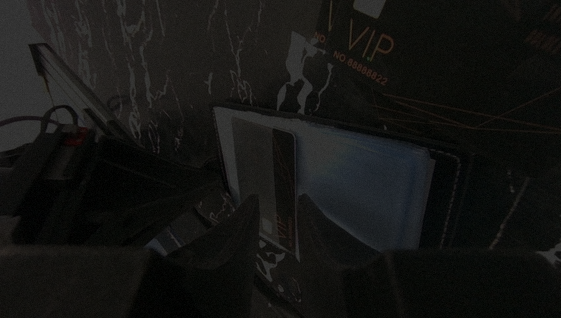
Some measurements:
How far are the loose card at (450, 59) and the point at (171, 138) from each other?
24.6 cm.
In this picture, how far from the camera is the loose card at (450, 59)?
8.9 cm.
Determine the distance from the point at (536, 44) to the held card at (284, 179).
12.3 cm.
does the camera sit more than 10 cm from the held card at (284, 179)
Yes.
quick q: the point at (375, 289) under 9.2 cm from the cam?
Yes.
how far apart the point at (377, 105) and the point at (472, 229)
6.5 cm.
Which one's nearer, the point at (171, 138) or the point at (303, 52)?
The point at (303, 52).
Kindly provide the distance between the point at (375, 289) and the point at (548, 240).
10.3 cm.
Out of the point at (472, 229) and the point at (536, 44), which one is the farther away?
The point at (472, 229).
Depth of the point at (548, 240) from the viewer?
10.1 cm.
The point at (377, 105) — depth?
12.5 cm.
